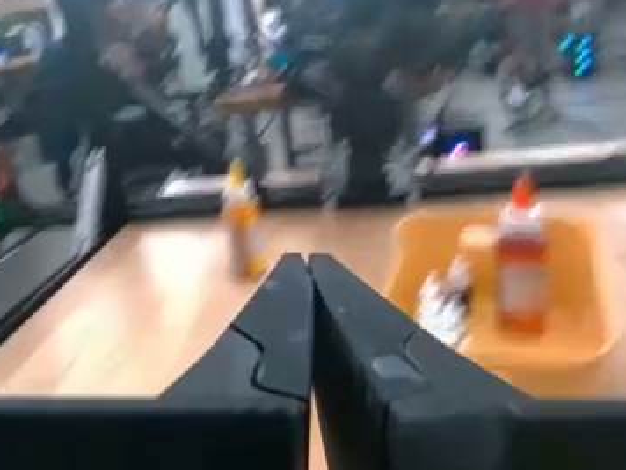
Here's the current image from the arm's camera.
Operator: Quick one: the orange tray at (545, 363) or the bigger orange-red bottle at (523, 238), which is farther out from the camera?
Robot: the bigger orange-red bottle
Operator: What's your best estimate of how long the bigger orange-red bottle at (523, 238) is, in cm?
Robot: around 11.5 centimetres
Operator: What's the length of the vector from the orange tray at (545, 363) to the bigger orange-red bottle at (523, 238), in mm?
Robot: around 140 millimetres
